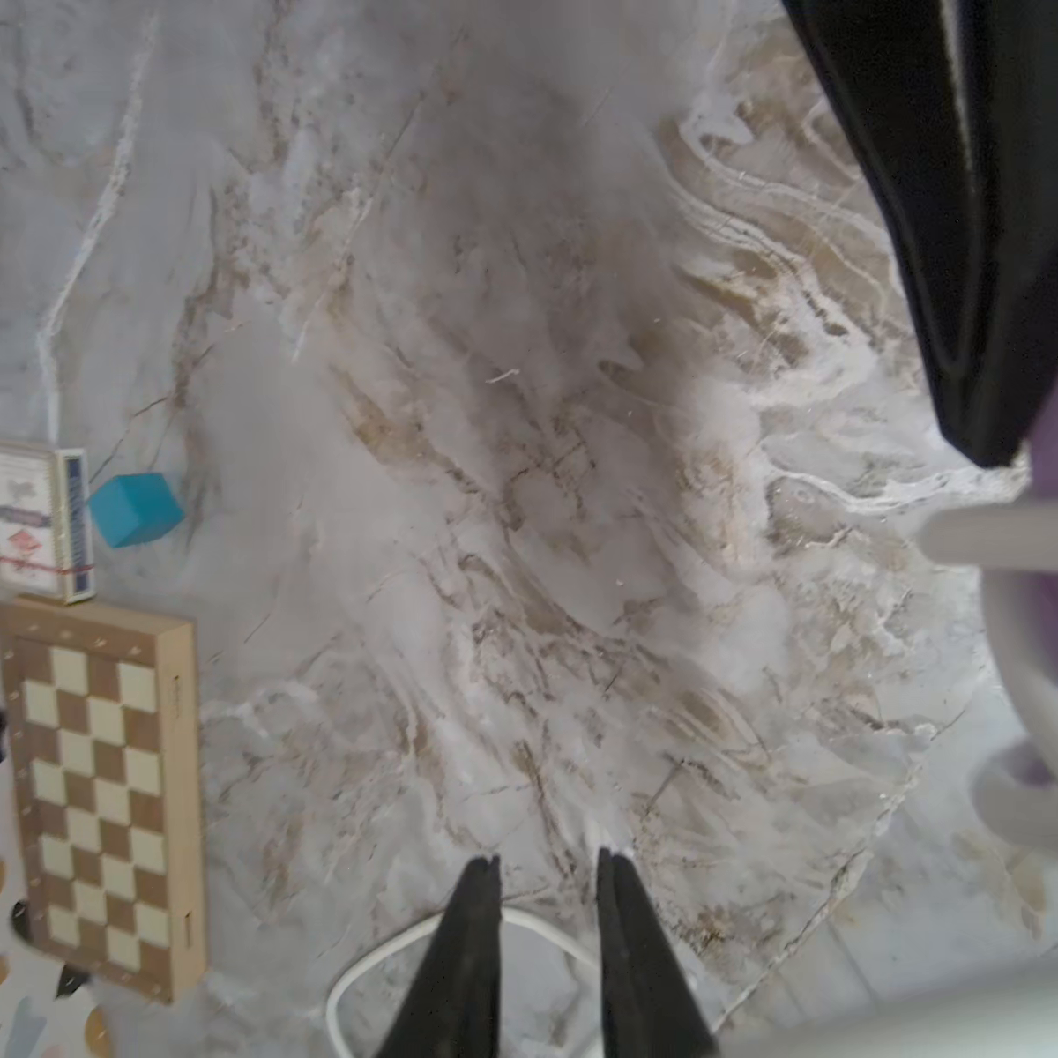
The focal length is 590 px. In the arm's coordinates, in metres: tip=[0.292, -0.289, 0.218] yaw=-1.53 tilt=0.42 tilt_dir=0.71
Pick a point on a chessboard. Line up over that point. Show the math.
Chessboard: at (100, 805)
Where the gripper would land: (663, 597)
Offset right in the image ≈ -0.337 m
Offset up in the image ≈ -0.132 m
Image right, in the arm's axes = (cos(yaw), sin(yaw)) = (cos(-1.53), sin(-1.53)) = (0.041, -0.999)
Image up, in the arm's axes = (-sin(yaw), cos(yaw)) = (0.999, 0.041)
Move = offset right × image right + offset up × image up = -0.337 × (0.041, -0.999) + (-0.132) × (0.999, 0.041) = (-0.146, 0.331) m
Goal = tip + move = (0.292, -0.289) + (-0.146, 0.331) = (0.146, 0.042) m
Length of the move = √((-0.146)² + 0.331²) = 0.362 m
Lined up before the move (within 0.02 m)? 0.362 ≥ 0.02, so no
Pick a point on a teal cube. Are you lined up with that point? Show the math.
Teal cube: at (136, 510)
Where the gripper would land: (663, 597)
Offset right in the image ≈ -0.284 m
Offset up in the image ≈ 0.039 m
Image right, in the arm's axes = (cos(yaw), sin(yaw)) = (cos(-1.53), sin(-1.53)) = (0.041, -0.999)
Image up, in the arm's axes = (-sin(yaw), cos(yaw)) = (0.999, 0.041)
Move = offset right × image right + offset up × image up = -0.284 × (0.041, -0.999) + 0.039 × (0.999, 0.041) = (0.027, 0.285) m
Goal = tip + move = (0.292, -0.289) + (0.027, 0.285) = (0.319, -0.004) m
Length of the move = √(0.027² + 0.285²) = 0.286 m
Lined up (within 0.02 m)? 0.286 ≥ 0.02, so no
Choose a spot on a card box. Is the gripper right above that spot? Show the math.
Card box: at (32, 523)
Where the gripper would land: (663, 597)
Offset right in the image ≈ -0.372 m
Offset up in the image ≈ 0.030 m
Image right, in the arm's axes = (cos(yaw), sin(yaw)) = (cos(-1.53), sin(-1.53)) = (0.041, -0.999)
Image up, in the arm's axes = (-sin(yaw), cos(yaw)) = (0.999, 0.041)
Move = offset right × image right + offset up × image up = -0.372 × (0.041, -0.999) + 0.030 × (0.999, 0.041) = (0.015, 0.373) m
Goal = tip + move = (0.292, -0.289) + (0.015, 0.373) = (0.307, 0.084) m
Length of the move = √(0.015² + 0.373²) = 0.373 m
Lined up (within 0.02 m)? 0.373 ≥ 0.02, so no
